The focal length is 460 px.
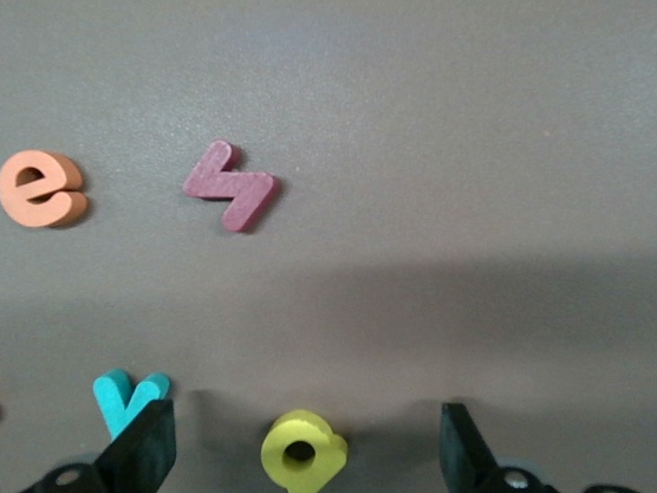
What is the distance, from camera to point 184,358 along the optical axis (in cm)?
16.0

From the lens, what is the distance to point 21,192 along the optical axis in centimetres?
15.4

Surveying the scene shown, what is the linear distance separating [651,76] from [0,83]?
215 millimetres

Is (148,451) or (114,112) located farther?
(114,112)

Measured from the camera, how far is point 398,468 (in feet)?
0.504

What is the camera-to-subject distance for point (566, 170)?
5.55 inches

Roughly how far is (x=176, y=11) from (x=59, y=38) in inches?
1.67

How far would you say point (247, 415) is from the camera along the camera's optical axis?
0.520 ft

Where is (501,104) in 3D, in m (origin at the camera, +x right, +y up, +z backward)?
(0.055, 0.045, -0.142)

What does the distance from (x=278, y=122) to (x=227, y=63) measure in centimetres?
2.6

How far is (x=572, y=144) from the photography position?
140mm

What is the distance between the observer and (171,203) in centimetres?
15.7

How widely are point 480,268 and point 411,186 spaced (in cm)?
3.5

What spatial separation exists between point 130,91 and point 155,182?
1.25 inches

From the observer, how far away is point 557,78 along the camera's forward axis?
5.49 inches

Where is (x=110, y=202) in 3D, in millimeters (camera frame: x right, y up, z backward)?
(-75, 15, -159)

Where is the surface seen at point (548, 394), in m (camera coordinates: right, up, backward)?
(0.072, -0.048, -0.146)

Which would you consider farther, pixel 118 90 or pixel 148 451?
pixel 118 90

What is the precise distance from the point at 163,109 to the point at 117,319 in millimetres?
75

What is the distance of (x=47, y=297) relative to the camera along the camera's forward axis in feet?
0.539

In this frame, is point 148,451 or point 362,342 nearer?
point 148,451
